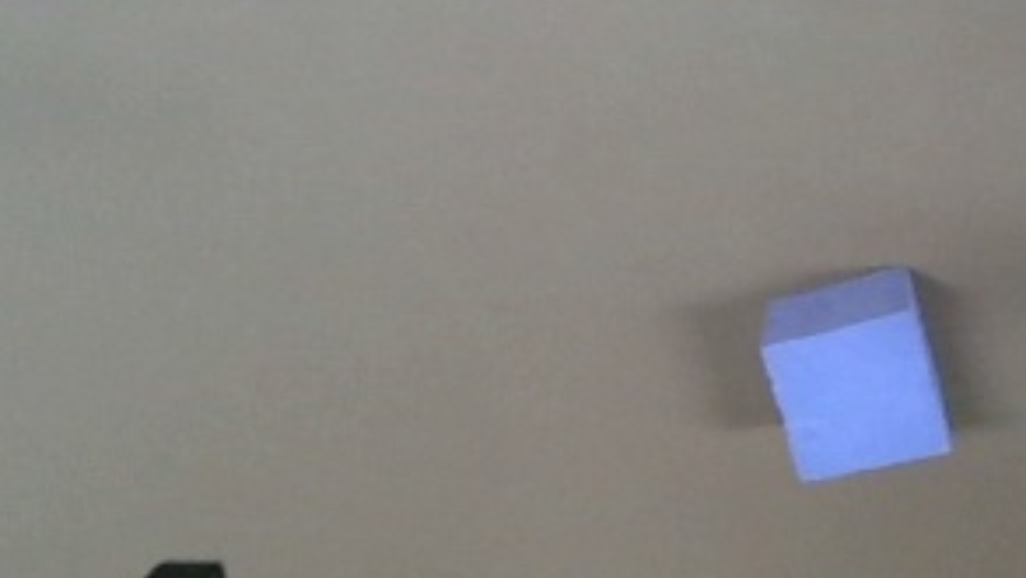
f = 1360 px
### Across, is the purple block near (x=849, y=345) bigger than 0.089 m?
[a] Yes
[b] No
[b] No

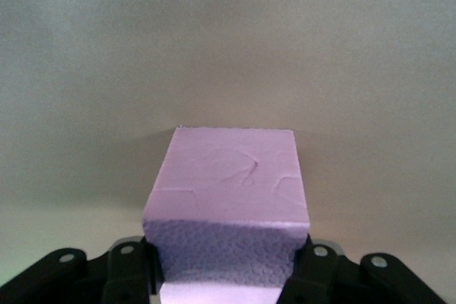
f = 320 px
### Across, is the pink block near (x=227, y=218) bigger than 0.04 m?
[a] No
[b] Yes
[b] Yes

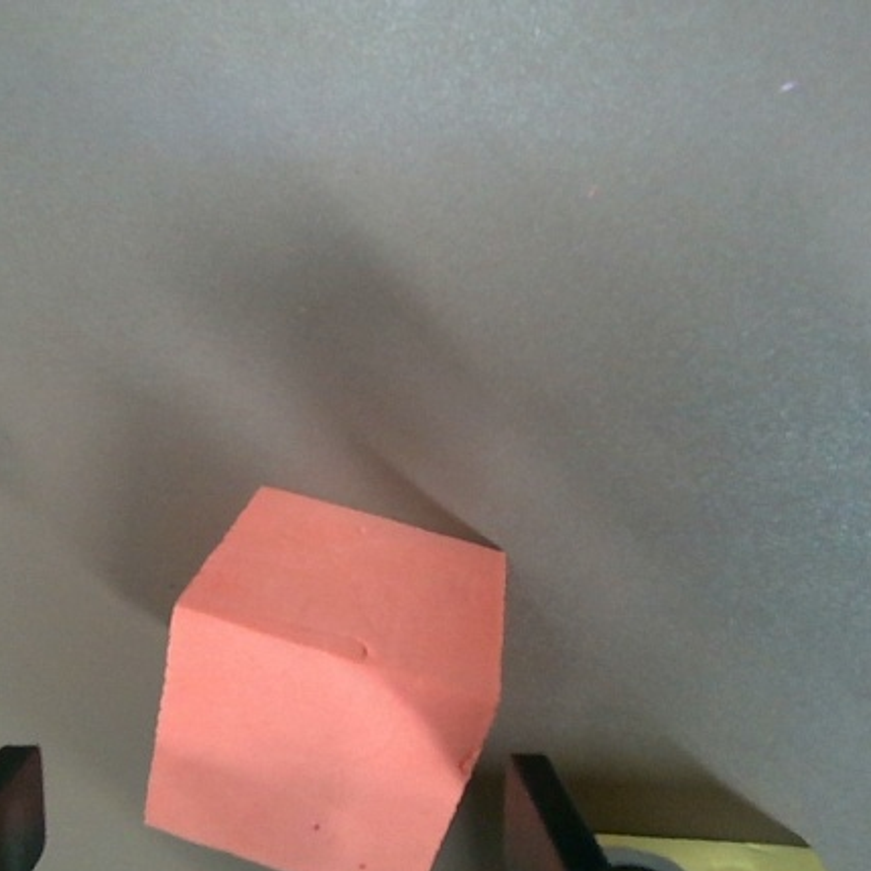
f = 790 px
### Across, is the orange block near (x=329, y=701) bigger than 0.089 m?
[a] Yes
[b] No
[b] No

